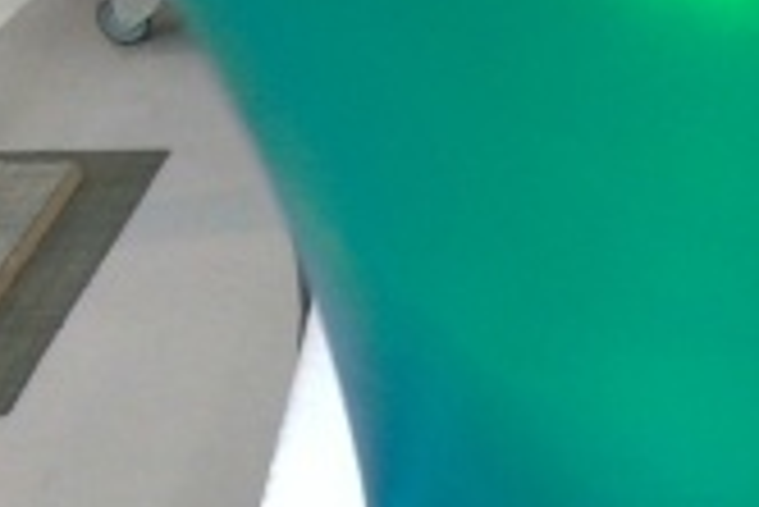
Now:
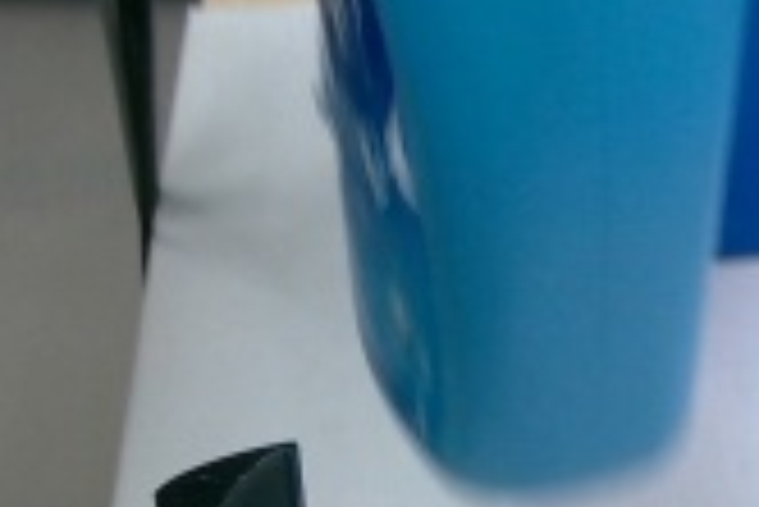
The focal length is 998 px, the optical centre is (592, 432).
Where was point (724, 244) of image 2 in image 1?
out of view
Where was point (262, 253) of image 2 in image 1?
hidden
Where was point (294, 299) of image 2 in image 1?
hidden
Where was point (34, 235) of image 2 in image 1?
[242, 257]
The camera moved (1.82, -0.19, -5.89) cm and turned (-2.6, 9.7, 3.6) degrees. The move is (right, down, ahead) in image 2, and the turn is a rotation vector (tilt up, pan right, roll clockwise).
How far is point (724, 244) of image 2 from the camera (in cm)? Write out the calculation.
Same point in image 1: out of view, so can't triangulate
Depth by eye ~ 35.8 cm
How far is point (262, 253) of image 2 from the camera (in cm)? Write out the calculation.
Same point in image 1: hidden, so can't triangulate
Depth by eye ~ 35.7 cm
